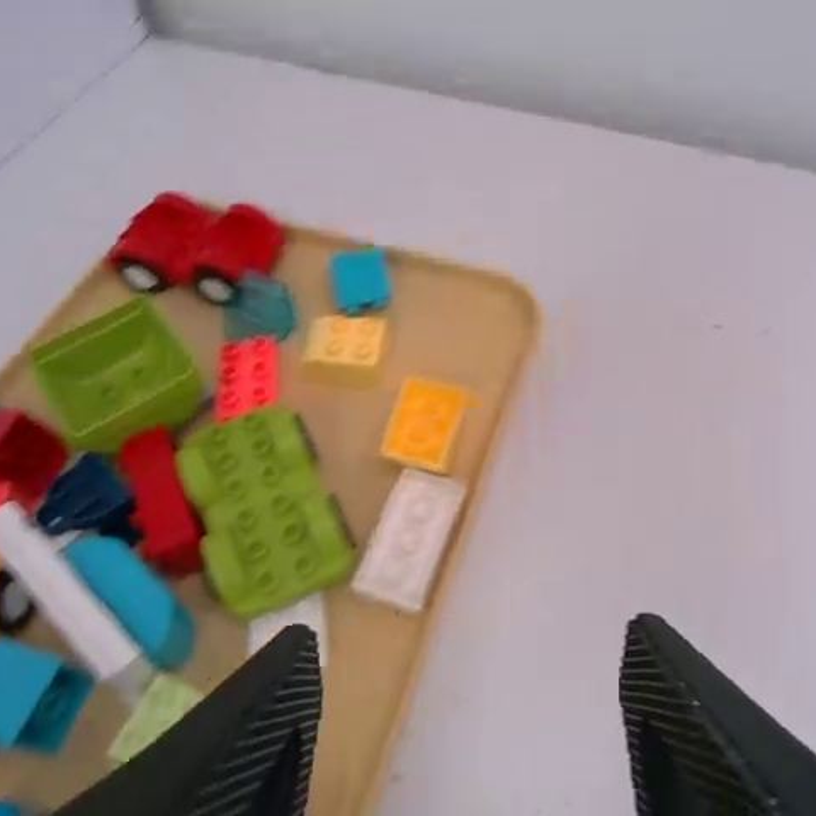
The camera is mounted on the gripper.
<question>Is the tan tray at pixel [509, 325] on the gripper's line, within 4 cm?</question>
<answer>no</answer>
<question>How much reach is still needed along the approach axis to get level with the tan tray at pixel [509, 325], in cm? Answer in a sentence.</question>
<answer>The tan tray at pixel [509, 325] lies ahead of the gripper tips, along the gripper axis, by 30.1 cm.</answer>
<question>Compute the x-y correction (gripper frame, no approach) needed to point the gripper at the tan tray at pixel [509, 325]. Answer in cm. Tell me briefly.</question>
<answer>Go 2.2 cm to the right and 5.2 cm down.</answer>
